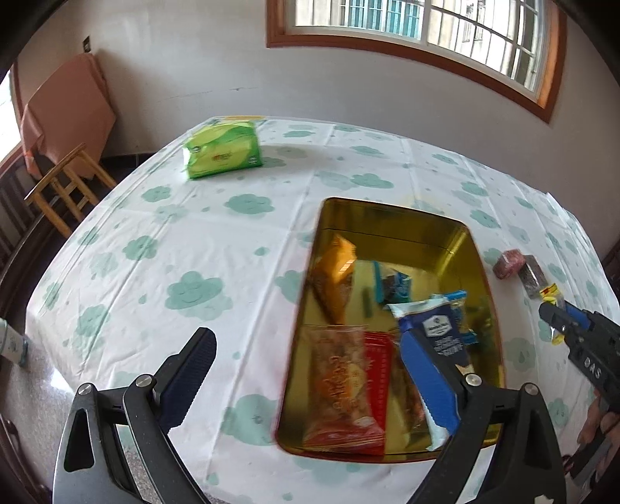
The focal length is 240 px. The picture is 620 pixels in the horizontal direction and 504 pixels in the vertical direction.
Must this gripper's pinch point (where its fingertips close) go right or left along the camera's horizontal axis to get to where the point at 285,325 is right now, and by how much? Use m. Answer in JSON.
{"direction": "left", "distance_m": 0.021}

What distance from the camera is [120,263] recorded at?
0.247m

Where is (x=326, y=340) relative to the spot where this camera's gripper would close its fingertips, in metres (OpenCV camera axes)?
(0.013, 0.021, 0.038)

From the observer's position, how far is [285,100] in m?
1.045

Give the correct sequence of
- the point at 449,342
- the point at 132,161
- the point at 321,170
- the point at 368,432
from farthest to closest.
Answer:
the point at 132,161
the point at 321,170
the point at 449,342
the point at 368,432

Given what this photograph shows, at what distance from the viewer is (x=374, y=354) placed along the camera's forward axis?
180mm

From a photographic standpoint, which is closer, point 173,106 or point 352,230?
point 352,230

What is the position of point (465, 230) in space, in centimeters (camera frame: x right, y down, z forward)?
(17.9, -3.8, 22.9)

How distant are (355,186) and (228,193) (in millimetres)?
192

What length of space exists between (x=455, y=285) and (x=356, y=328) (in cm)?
14.9

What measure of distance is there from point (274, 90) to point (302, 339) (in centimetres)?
129.6

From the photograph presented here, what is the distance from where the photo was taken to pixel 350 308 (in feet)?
0.732

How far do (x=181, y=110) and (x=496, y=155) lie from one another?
1930 millimetres

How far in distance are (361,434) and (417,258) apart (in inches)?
8.00

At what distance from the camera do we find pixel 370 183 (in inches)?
14.06

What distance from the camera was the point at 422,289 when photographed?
0.237 meters

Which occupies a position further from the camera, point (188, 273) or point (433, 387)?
point (188, 273)

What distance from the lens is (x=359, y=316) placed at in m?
0.218

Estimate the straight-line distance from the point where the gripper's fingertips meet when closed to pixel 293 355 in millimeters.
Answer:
36

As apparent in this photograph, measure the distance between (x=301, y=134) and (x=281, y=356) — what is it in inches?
18.17

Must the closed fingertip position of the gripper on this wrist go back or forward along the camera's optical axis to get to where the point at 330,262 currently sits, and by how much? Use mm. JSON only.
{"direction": "forward", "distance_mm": 74}

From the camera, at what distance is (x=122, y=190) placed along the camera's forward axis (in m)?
0.356

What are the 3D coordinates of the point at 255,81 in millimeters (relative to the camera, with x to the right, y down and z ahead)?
(-282, -976, 984)

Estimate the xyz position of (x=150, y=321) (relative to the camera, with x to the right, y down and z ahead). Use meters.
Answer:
(-0.164, 0.060, 0.204)

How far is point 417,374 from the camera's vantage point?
0.087m

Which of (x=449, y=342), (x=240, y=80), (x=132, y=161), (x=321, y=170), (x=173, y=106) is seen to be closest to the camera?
(x=449, y=342)

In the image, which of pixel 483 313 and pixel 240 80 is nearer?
pixel 483 313
